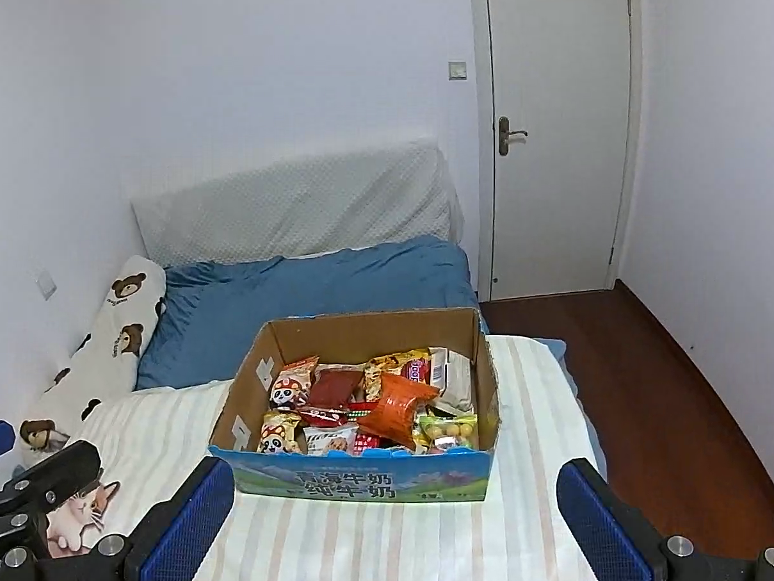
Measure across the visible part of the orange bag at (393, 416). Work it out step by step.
Actual size: about 8.9 cm
Edge pixels: (383, 439), (411, 379)
Apparent size = sqrt((411 - 383)^2 + (439 - 379)^2) = 66 px
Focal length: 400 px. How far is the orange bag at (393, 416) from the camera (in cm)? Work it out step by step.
Distance = focal length * actual size / apparent size = 400 * 8.9 / 66 = 53.9 cm
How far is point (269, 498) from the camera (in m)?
0.506
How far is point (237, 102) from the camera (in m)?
1.411
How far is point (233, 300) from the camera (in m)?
1.666
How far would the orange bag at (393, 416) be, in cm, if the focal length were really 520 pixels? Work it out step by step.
Distance = focal length * actual size / apparent size = 520 * 8.9 / 66 = 70.1 cm
